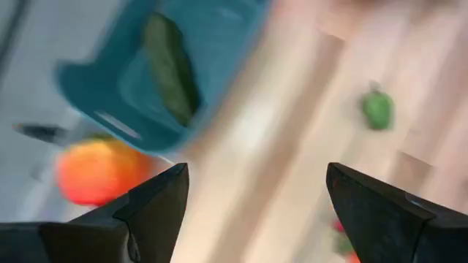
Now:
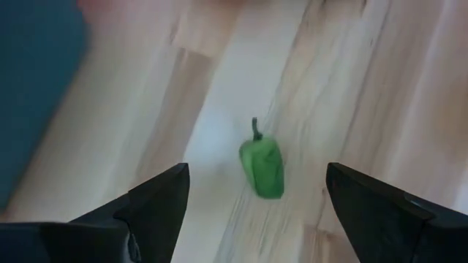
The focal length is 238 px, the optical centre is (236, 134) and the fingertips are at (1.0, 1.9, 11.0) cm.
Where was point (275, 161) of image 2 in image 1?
[386, 106]
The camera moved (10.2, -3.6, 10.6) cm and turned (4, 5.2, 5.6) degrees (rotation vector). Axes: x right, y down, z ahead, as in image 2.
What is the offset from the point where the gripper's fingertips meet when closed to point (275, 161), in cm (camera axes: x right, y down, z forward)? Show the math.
Match in image 1: (386, 106)
Lens distortion: small
Corrected for the turn = (386, 106) rotated by (-4, -5.2, -5.6) degrees = (354, 111)
Parallax in x = 354 - 275 = 79 px
Pixels from centre = 354 - 236 = 118 px
Depth = (focal length × move right - pixels from centre × move ahead) / parallax = (238 × 10.2 - 118 × 10.6) / 79 = (2427.6 - 1250.8) / 79 = 1176.8 / 79 = 14.9 cm
Right of the camera = (x - centre x) × depth / focal length = (275 - 236) × 14.9 / 238 = 2.4 cm
Down from the camera = (y - centre y) × depth / focal length = (161 - 134) × 14.9 / 238 = 1.7 cm
From the fingertips = (right, down, depth) - fingertips = (2.4, 1.7, 14.9) - (1.0, 1.9, 11.0) = (1.4, -0.2, 3.9) cm
Between the fingers? no
